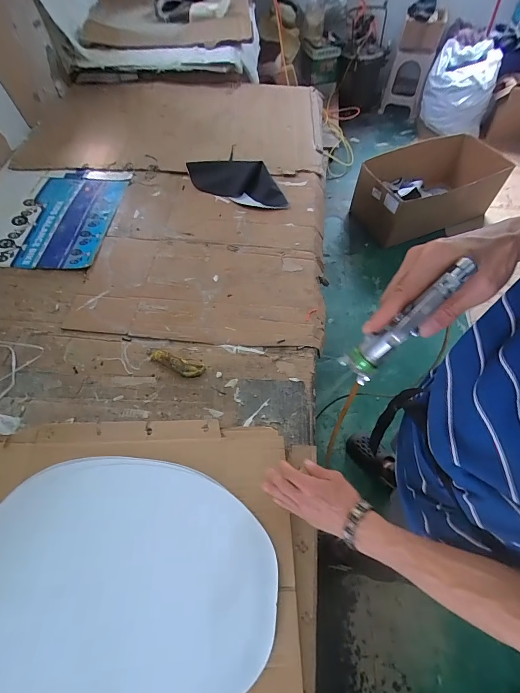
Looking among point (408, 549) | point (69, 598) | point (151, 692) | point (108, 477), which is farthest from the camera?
point (108, 477)

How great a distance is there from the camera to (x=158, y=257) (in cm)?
97.7

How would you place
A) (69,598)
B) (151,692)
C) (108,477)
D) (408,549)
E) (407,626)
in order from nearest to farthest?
(408,549) → (151,692) → (69,598) → (108,477) → (407,626)

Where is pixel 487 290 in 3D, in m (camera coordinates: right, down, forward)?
(0.199, -0.049, 0.285)

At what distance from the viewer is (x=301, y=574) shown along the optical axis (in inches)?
21.50

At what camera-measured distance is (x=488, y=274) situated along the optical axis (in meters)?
0.28

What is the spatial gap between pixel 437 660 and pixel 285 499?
1.06 metres

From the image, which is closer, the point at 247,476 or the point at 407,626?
the point at 247,476

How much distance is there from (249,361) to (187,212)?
0.61 meters

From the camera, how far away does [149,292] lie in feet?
3.02

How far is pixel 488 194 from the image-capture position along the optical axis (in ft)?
6.63

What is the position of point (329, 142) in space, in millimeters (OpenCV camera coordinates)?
(518, -1518, 2430)

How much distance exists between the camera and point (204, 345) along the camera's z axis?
32.60 inches

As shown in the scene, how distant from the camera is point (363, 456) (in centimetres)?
131.7

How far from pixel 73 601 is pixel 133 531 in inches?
4.53

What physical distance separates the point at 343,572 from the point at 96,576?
3.163ft

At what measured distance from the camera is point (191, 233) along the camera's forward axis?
1051 millimetres

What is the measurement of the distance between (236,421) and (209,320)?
296 mm

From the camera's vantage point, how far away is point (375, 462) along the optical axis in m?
1.29

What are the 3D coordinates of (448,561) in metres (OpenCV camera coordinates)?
(0.214, 0.244, 0.371)

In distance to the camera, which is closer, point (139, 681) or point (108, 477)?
point (139, 681)

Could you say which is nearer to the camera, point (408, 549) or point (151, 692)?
point (408, 549)

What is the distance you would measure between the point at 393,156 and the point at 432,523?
7.192 ft
